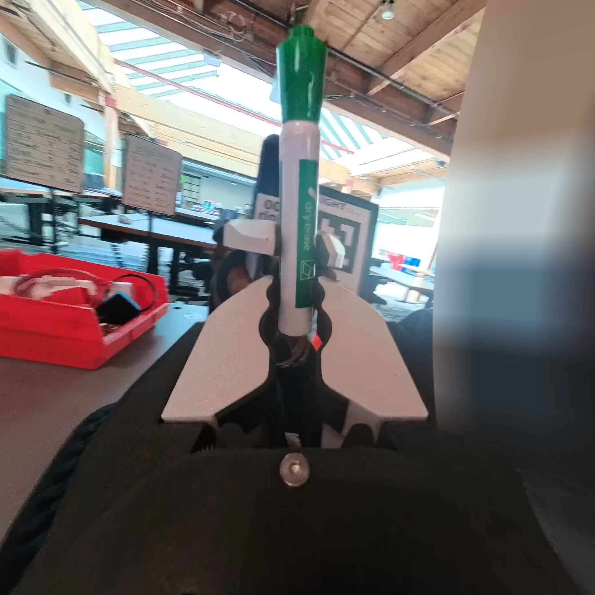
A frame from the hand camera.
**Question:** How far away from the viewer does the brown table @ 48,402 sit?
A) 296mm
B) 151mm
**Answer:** A

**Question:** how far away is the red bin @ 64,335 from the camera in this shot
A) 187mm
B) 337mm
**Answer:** B

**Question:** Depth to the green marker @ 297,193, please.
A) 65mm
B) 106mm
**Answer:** B

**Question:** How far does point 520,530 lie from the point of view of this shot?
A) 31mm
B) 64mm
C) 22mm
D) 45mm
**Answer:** D

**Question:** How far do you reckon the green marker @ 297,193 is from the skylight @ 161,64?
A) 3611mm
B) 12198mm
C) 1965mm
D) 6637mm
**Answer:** D

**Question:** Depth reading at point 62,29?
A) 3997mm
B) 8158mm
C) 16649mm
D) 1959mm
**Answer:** A

